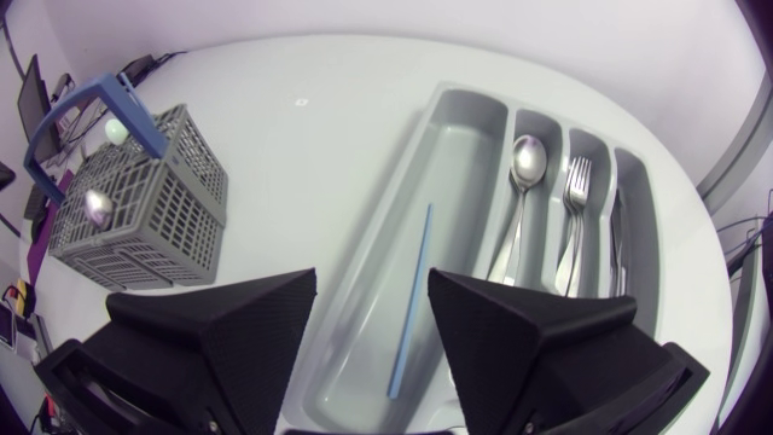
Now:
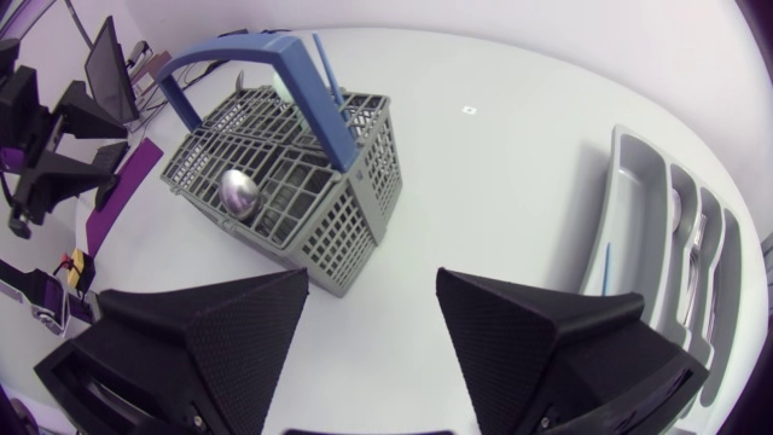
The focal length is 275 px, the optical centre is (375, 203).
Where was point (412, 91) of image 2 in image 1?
[257, 94]
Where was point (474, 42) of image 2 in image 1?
[331, 38]
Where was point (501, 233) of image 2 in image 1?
[303, 209]
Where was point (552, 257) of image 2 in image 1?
[354, 226]
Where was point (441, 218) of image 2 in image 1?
[252, 202]
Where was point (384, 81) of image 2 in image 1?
[238, 90]
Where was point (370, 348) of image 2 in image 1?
hidden
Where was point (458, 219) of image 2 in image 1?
[265, 201]
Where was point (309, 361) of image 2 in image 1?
hidden
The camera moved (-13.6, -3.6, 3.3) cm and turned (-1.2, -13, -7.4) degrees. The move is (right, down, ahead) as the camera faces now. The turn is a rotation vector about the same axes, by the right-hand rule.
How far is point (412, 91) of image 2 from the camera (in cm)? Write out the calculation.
Match in image 1: (257, 94)
Lens distortion: too large to triangulate
Depth ≈ 40.8 cm
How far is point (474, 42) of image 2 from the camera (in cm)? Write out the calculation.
Match in image 1: (331, 38)
Lens distortion: too large to triangulate
Depth ≈ 47.4 cm
